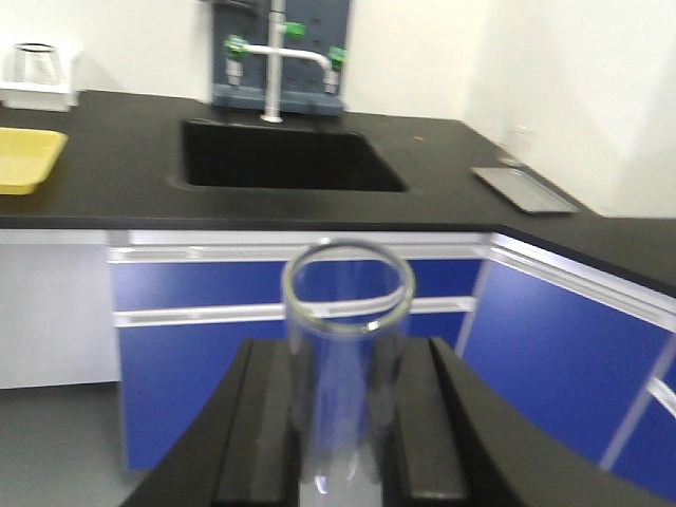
Looking at this photo, what's the depth of the point at <204, 83>? No need to be exact. 1.5 m
The point at <623, 139> vs the point at <267, 144>, which is nearer the lens? the point at <623, 139>
Given 2.7 m, is the point at <76, 95> nearer the camera than that? Reply YES or NO. YES
What's the straight distance from the point at <267, 144> over to the point at <301, 102>? No need to be exact. 0.2 m
what depth is the point at <305, 39> at
No need to be exact. 1.5 m
Estimate the camera's range to the point at <301, 102>. No need to be exact. 1.5 m
